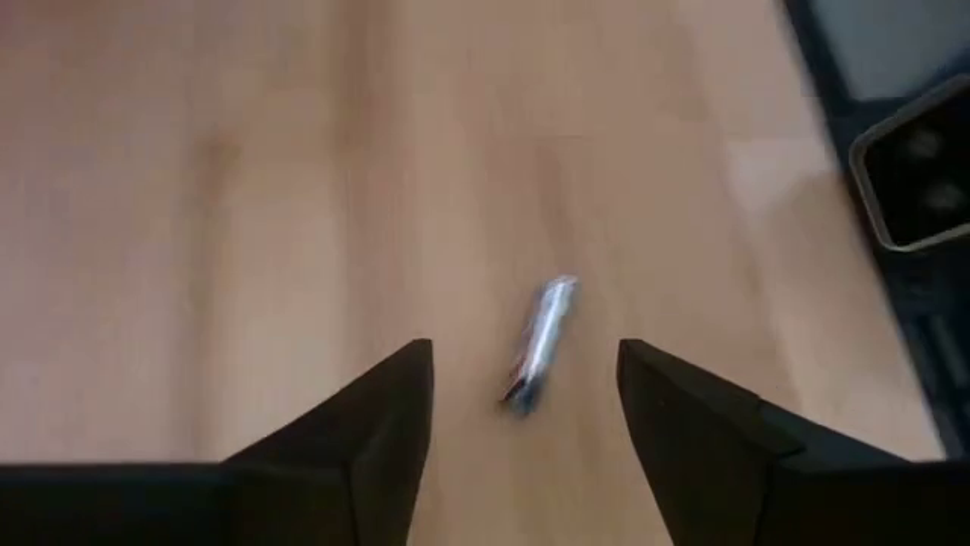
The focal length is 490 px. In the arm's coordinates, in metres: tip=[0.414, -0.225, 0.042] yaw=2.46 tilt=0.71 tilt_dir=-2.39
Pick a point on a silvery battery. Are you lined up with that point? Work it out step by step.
Silvery battery: at (553, 302)
Where the gripper would land if lowered straight down: (512, 384)
Offset right in the picture ≈ 0.012 m
Offset up in the picture ≈ 0.024 m
Picture right, in the arm's axes = (cos(yaw), sin(yaw)) = (cos(2.46), sin(2.46)) = (-0.777, 0.630)
Picture up, in the arm's axes = (-sin(yaw), cos(yaw)) = (-0.630, -0.777)
Move = offset right × picture right + offset up × picture up = 0.012 × (-0.777, 0.630) + 0.024 × (-0.630, -0.777) = (-0.024, -0.011) m
Goal = tip + move = (0.414, -0.225) + (-0.024, -0.011) = (0.390, -0.236) m
Length of the move = √((-0.024)² + (-0.011)²) = 0.026 m
Lined up (within 0.02 m)? 0.026 ≥ 0.02, so no
